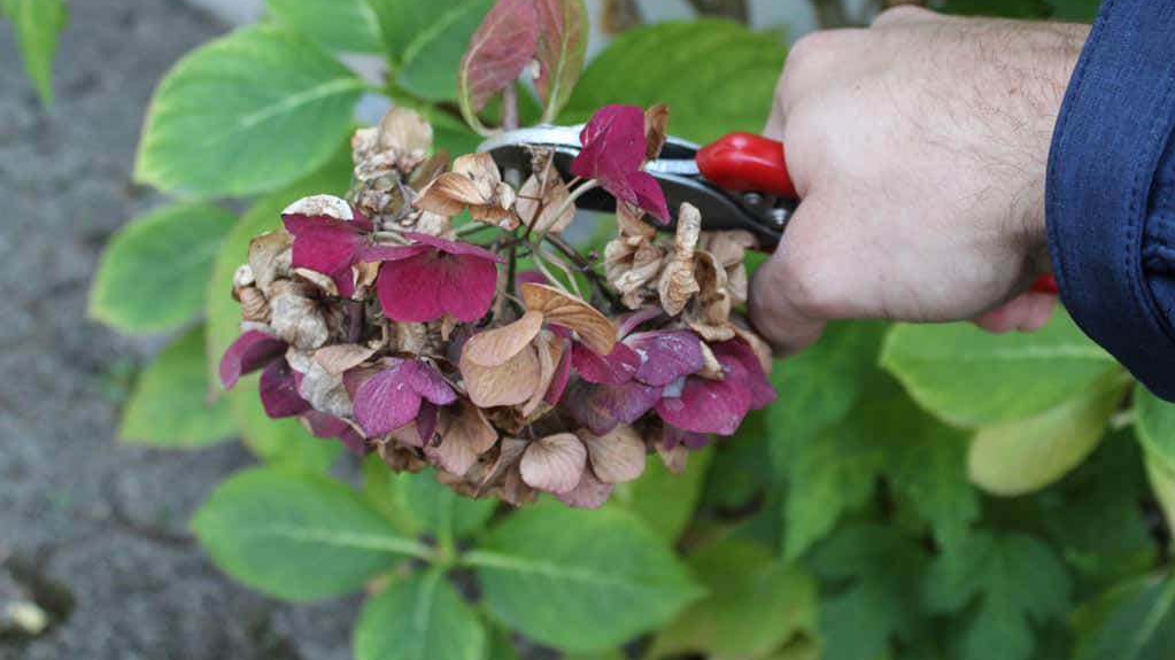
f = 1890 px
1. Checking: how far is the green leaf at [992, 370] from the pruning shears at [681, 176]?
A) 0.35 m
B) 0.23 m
B) 0.23 m
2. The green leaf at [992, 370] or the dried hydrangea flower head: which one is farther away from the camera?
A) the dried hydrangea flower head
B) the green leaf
B) the green leaf
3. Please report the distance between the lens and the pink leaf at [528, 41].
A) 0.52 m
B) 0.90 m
A) 0.52 m
